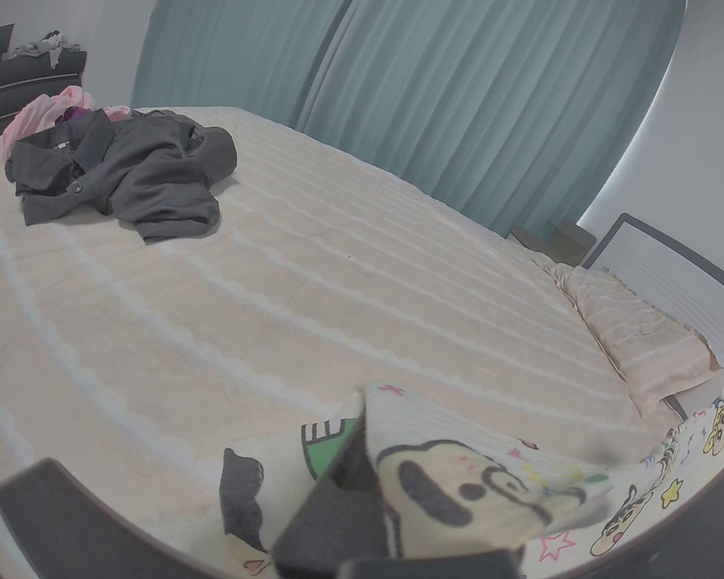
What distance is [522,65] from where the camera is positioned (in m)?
0.80

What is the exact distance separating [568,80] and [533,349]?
4.791ft

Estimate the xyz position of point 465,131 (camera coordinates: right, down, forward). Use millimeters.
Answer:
(515, -809, 1061)

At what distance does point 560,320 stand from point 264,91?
172.8 centimetres

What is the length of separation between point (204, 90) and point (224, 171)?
1.56 metres

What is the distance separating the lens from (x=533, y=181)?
1.15 m

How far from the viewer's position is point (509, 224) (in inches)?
52.84

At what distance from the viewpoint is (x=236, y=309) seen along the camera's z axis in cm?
23.0

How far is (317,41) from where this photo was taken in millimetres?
932

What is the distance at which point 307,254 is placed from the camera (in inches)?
13.42

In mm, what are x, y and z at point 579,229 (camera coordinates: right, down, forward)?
(1251, -324, 1097)

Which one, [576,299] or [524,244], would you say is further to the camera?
[524,244]

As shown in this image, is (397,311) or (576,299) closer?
(397,311)

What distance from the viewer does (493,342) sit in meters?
0.35

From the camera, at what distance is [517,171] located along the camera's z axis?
112.0 cm

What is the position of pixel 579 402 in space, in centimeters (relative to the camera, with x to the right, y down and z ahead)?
(33.9, 19.5, 29.8)

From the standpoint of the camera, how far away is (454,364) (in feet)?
0.93

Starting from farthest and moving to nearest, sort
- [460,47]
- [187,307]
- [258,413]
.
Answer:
[460,47]
[187,307]
[258,413]

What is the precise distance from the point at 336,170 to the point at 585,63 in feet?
4.82

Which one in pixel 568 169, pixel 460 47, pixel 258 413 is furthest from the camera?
pixel 568 169

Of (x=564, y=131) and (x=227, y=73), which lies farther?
(x=227, y=73)

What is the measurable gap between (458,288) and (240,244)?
0.36 metres

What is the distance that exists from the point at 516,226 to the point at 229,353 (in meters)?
1.62
